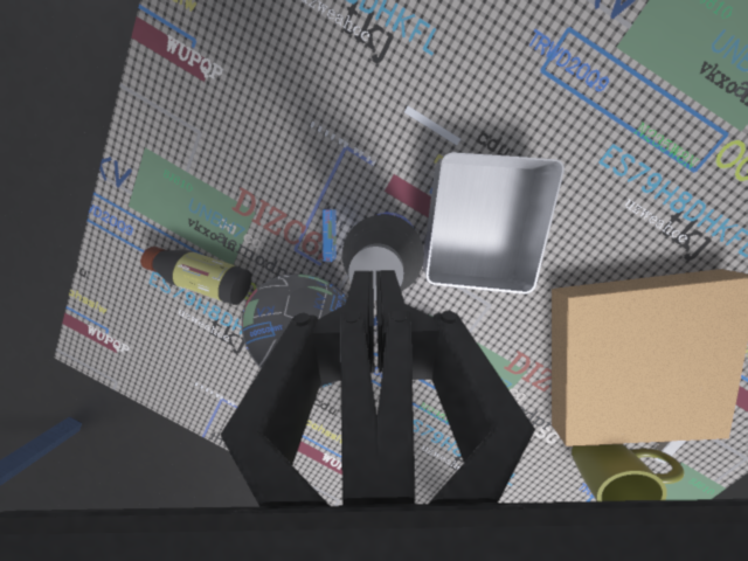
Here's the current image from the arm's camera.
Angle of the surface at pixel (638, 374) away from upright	90 degrees
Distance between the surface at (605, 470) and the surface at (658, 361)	5.5 in
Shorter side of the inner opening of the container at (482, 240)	4.1 in
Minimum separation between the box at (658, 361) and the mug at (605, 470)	0.4 in
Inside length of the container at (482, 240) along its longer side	4.7 in
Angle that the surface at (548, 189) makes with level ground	90 degrees
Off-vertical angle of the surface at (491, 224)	90 degrees
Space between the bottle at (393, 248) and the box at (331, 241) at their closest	1.3 in
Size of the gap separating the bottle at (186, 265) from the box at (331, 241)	3.8 in
